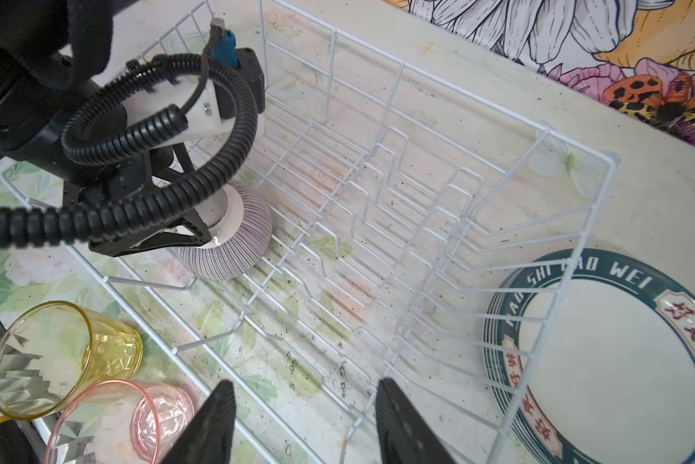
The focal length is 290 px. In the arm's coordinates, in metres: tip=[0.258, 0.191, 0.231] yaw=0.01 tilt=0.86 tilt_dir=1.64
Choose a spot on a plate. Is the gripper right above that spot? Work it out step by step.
Plate: pixel (614, 359)
Where the gripper would land: (316, 371)
Error right in the image ≈ 0.280 m
Error up in the image ≈ 0.009 m
Image right, in the arm's axes = (cos(yaw), sin(yaw)) = (cos(0.01), sin(0.01)) = (1.000, 0.010)
Image up, in the arm's axes = (-sin(yaw), cos(yaw)) = (-0.010, 1.000)
Move = error right · image right + error up · image up = 0.280 · (1.000, 0.010) + 0.009 · (-0.010, 1.000) = (0.280, 0.012) m
Target = tip + move = (0.258, 0.191) + (0.280, 0.012) = (0.538, 0.203) m
Distance to move = √(0.280² + 0.012²) = 0.280 m
Lined up (within 0.02 m)? 0.280 ≥ 0.02, so no
